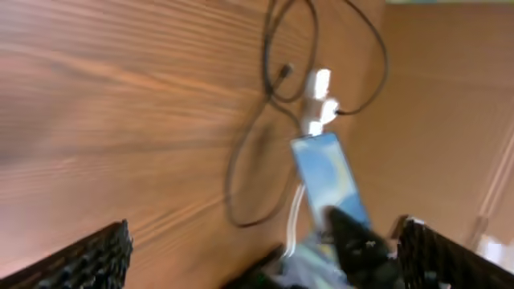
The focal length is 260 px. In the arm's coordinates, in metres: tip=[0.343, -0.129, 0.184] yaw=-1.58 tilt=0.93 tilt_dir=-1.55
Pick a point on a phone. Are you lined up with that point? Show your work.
Phone: pixel (322, 161)
Spot straight below the gripper: (54, 123)
Offset right in the picture ≈ 0.287 m
Offset up in the picture ≈ -0.119 m
Picture right, in the arm's axes = (cos(yaw), sin(yaw)) = (cos(-1.58), sin(-1.58)) = (-0.009, -1.000)
Picture up, in the arm's axes = (-sin(yaw), cos(yaw)) = (1.000, -0.009)
Move = offset right · picture right + offset up · picture up = 0.287 · (-0.009, -1.000) + (-0.119) · (1.000, -0.009) = (-0.122, -0.286) m
New position = tip + move = (0.343, -0.129) + (-0.122, -0.286) = (0.221, -0.415) m
Length of the move = √((-0.122)² + (-0.286)²) = 0.311 m
Lined up (within 0.02 m)? 0.311 ≥ 0.02, so no
